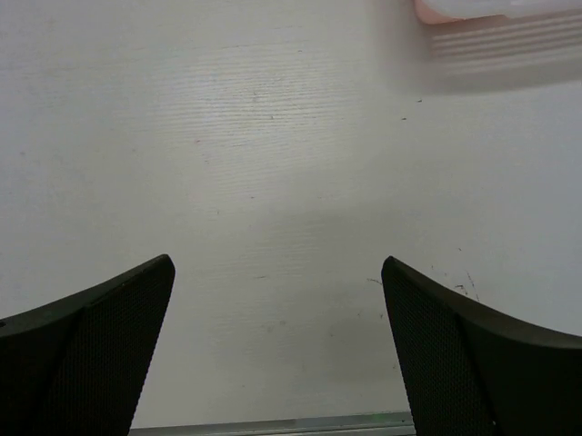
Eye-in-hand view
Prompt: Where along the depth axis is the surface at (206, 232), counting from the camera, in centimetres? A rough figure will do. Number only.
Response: 36

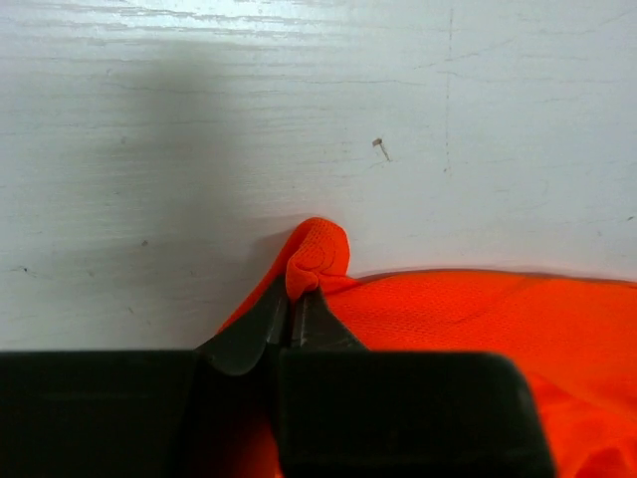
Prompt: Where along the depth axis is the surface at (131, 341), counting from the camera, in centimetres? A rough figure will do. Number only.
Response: 14

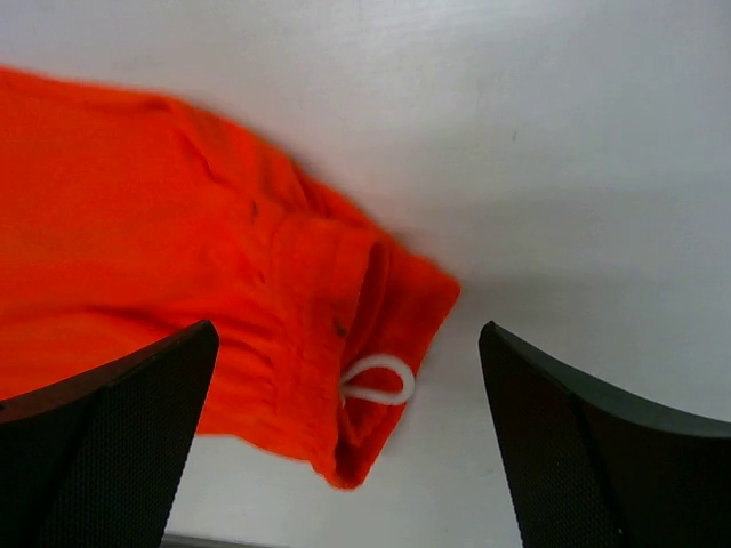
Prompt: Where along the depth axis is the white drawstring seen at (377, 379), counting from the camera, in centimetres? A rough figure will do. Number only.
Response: 28

